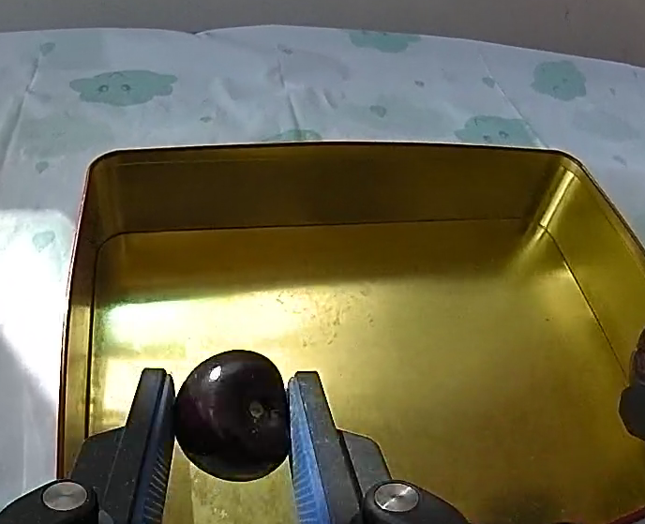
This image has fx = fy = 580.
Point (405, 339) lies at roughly twenty-four centimetres from the camera.
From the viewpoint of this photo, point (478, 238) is twenty-nine centimetres away.
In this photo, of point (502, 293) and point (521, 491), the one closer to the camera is point (521, 491).
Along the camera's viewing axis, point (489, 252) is twenty-nine centimetres out.
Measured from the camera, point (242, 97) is thirty-five centimetres away.
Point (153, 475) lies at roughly nine centimetres from the camera.
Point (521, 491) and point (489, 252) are thirteen centimetres apart.
